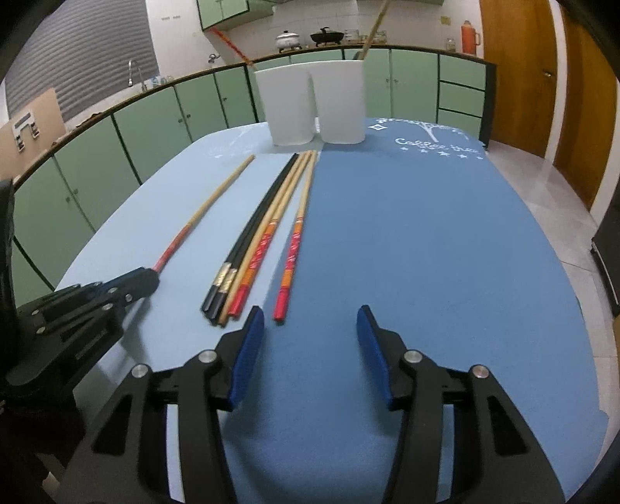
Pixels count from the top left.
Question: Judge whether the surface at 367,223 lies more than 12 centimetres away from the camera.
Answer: Yes

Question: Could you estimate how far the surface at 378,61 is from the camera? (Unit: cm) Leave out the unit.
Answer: 130.1

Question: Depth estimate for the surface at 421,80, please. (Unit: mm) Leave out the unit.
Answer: 1277

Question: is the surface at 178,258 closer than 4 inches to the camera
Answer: No

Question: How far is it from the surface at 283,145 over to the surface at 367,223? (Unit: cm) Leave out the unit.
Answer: 22.0

